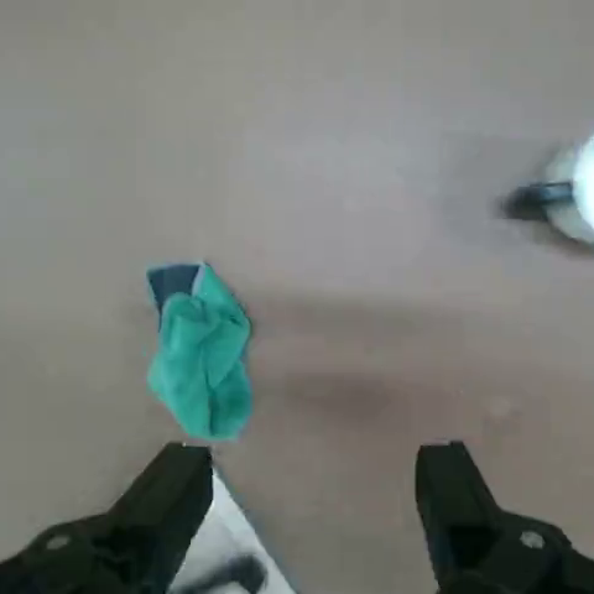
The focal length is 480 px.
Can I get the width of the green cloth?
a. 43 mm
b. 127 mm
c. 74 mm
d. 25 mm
c.
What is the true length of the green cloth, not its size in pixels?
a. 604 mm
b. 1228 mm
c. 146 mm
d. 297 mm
c.
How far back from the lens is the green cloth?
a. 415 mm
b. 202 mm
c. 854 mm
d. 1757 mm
a.
